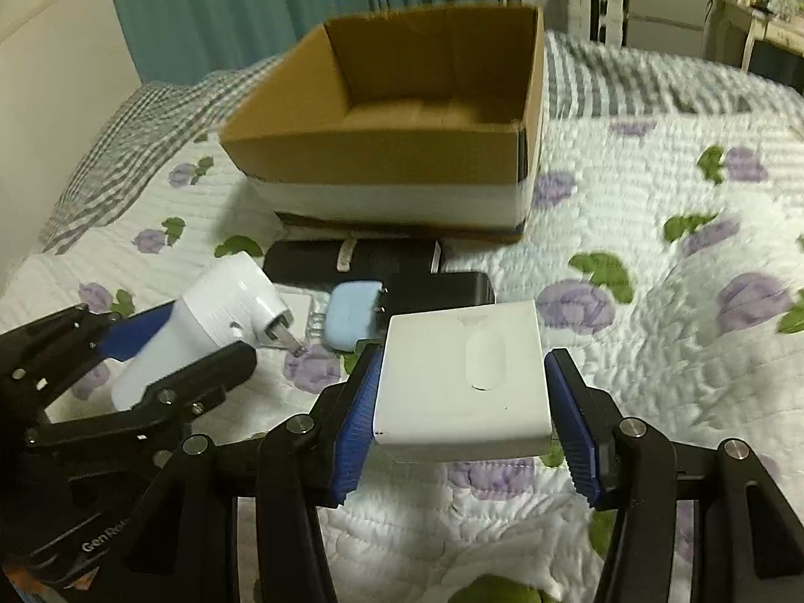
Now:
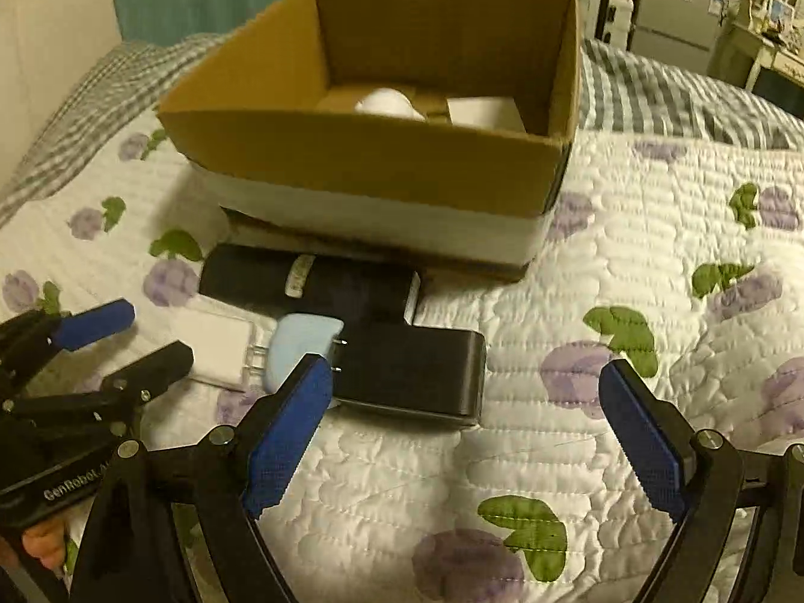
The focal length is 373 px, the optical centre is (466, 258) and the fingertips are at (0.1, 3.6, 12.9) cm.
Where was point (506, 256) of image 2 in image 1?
[500, 220]
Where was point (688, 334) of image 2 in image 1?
[659, 269]
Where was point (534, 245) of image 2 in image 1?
[520, 209]
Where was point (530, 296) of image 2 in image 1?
[526, 251]
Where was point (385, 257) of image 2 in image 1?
[411, 234]
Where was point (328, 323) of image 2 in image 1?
[371, 285]
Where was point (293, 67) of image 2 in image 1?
[318, 95]
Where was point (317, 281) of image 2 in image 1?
[360, 257]
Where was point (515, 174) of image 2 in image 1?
[495, 154]
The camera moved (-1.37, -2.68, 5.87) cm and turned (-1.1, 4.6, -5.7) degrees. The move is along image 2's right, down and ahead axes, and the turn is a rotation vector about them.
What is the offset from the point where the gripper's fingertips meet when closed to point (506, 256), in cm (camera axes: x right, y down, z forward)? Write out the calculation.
In image 1: (500, 220)
Lens distortion: small
Without the rotation = (500, 220) rotated by (1.1, -4.6, 5.7) degrees = (474, 215)
Disparity in y = 215 - 256 = -41 px
Pixels from centre = 215 - 258 = -43 px
Depth = (focal length × move down - pixels from centre × move ahead) / disparity = (373 × (-2.68) - (-43) × 5.87) / (-41) = (-999.64 - (-252.41)) / (-41) = -747.23 / (-41) = 18.2 cm
Right of the camera = (x - centre x) × depth / focal length = (506 - 466) × 18.2 / 373 = 2.0 cm
Down from the camera = (y - centre y) × depth / focal length = (256 - 258) × 18.2 / 373 = -0.1 cm
Offset = (right, down, depth) - fingertips = (2.0, -0.1, 18.2) - (0.1, 3.6, 12.9) = (1.9, -3.7, 5.3) cm
If I closed now, would that point be between the fingertips? no
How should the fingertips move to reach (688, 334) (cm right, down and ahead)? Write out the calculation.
In image 1: (659, 269)
Lens distortion: too large to triangulate
Depth ≈ 17.9 cm
Right of the camera ≈ 12.4 cm
Down from the camera ≈ 4.3 cm
Offset = (right, down, depth) - fingertips = (12.4, 4.3, 17.9) - (0.1, 3.6, 12.9) = (12.3, 0.7, 5.0) cm
If I closed now, would that point be between the fingertips? no
